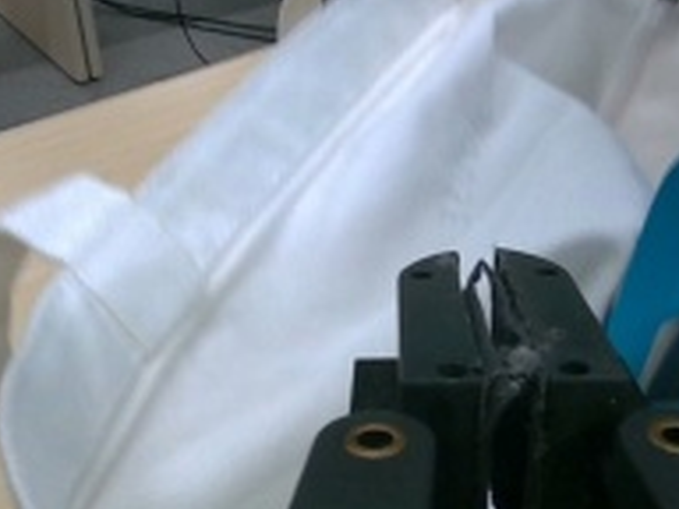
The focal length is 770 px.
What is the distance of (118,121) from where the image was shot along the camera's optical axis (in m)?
0.452

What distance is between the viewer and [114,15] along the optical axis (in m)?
2.028

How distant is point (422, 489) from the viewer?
0.064m

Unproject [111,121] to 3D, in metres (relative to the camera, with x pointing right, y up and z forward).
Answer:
(-0.128, 0.075, 0.451)

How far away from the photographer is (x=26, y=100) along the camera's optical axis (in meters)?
1.728

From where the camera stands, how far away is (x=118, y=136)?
0.441 m

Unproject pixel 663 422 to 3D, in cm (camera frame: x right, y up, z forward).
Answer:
(3.0, -1.6, 6.9)

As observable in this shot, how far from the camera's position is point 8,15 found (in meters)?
1.956

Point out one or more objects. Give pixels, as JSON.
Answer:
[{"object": "white handle", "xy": [76, 238]}]

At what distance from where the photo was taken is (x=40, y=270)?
0.355 m

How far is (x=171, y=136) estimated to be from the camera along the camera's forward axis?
44.5cm
